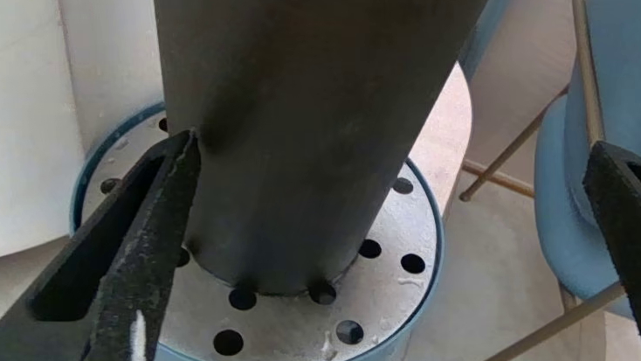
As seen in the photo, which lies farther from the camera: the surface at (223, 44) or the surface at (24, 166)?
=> the surface at (24, 166)
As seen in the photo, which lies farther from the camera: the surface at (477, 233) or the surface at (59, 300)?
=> the surface at (477, 233)
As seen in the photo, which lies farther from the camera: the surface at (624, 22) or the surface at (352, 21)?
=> the surface at (624, 22)
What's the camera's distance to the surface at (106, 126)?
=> about 19.9 centimeters
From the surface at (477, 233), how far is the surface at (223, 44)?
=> about 125.9 centimeters
